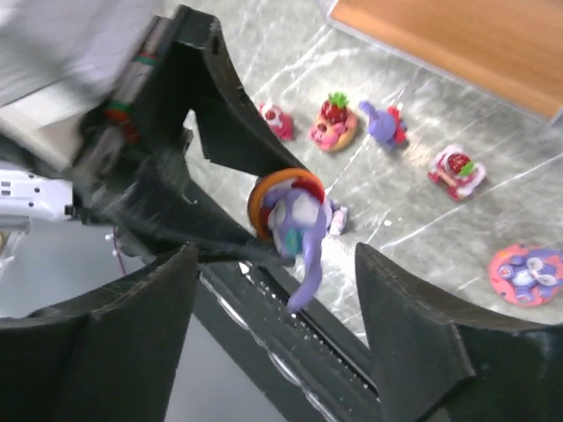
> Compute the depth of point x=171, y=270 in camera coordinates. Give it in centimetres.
11.6 cm
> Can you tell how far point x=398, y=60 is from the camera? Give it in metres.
0.426 m
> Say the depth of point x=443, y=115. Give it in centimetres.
40.0 cm
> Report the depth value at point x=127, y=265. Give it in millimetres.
599 mm
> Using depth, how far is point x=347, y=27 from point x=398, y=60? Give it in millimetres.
83 mm
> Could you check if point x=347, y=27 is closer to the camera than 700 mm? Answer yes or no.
yes
